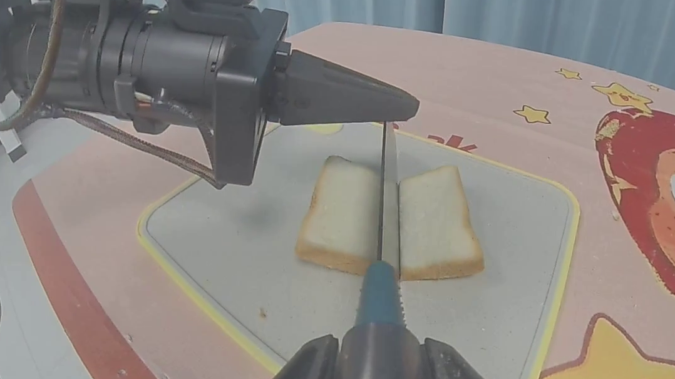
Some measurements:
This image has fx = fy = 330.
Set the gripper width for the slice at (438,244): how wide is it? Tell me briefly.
Close to 40 mm.
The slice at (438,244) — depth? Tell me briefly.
Somewhere near 171 mm.
